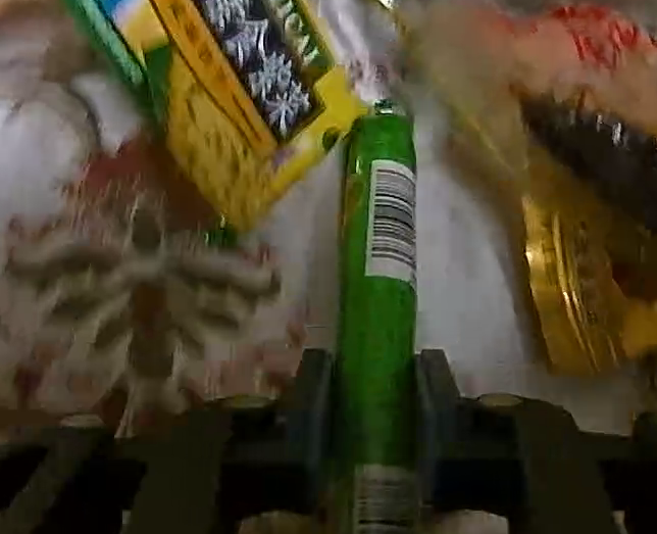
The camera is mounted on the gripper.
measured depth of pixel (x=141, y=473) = 9.2 centimeters
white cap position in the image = not in the image
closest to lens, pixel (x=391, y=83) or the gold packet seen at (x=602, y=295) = the gold packet seen at (x=602, y=295)
